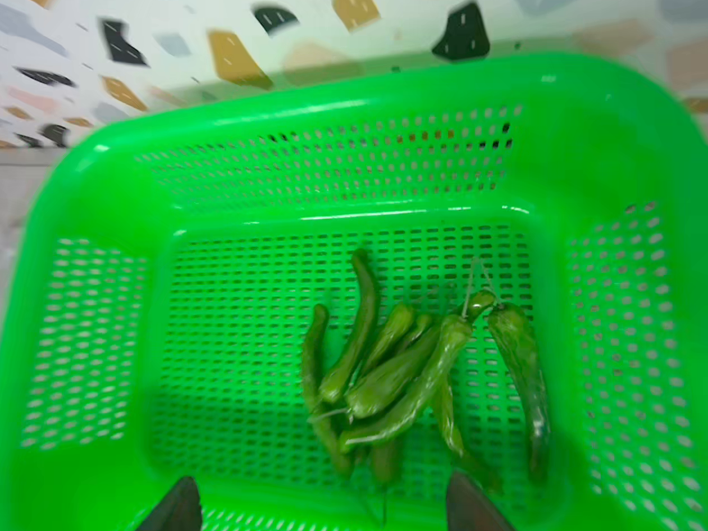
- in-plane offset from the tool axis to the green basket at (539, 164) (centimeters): 12.5 to the right, 4.5 up
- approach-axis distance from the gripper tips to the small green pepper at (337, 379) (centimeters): 12.7
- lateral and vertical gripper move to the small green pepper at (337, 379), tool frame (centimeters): 0.7 to the right, 7.3 down
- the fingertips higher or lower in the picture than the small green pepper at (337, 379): lower
